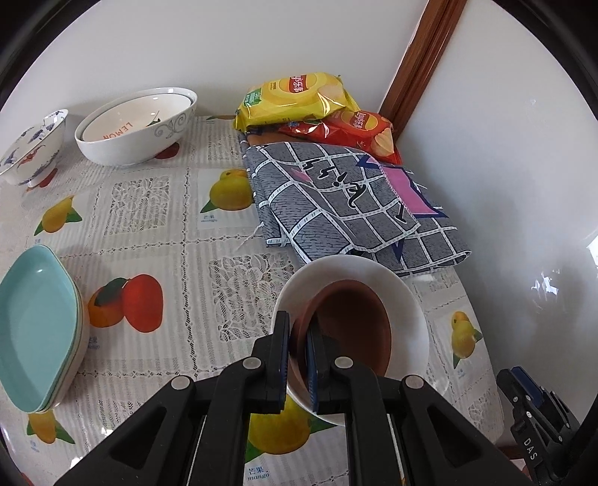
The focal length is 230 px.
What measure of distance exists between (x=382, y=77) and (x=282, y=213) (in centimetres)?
47.4

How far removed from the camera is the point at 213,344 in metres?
0.167

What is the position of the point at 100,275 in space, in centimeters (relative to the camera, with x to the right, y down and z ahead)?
(-18.8, 1.5, 16.3)

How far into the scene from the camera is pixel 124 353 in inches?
5.46

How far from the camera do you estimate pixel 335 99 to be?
0.869ft

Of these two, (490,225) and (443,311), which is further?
(490,225)

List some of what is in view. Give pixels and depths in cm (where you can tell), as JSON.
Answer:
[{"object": "blue-patterned bowl", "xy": [32, 150]}, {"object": "folded grey checked cloth", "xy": [336, 202], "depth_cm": 24.0}, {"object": "large white bowl", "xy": [138, 127]}, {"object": "small brown bowl", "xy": [348, 329], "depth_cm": 12.5}]

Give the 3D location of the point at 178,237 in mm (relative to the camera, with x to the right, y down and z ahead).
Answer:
(-115, -22, 207)

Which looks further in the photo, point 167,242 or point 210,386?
point 167,242

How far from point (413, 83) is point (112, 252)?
0.630 metres

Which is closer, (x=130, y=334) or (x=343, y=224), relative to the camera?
(x=130, y=334)

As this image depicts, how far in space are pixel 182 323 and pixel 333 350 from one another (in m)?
0.136

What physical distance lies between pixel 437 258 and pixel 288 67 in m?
0.425

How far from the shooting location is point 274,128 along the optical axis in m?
0.338

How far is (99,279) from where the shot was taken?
160mm

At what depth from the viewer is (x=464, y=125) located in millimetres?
305

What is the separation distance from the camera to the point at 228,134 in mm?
325

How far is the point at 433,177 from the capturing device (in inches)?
16.41
